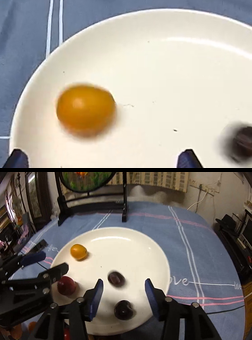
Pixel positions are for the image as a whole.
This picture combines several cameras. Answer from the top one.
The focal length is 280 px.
Question: Estimate the smooth orange round fruit at [85, 109]'s real width, not how big it looks in the image. Report lengths in centimetres. Number only.
Answer: 4.2

Question: Between the smooth orange round fruit at [85, 109] and the round white ceramic plate at [192, 47], which is at greater depth?
Answer: round white ceramic plate

Question: Give me the direct distance from the smooth orange round fruit at [85, 109] to the round white ceramic plate at [192, 47]. Report lengths in centimetres. Number only.
Answer: 13.0

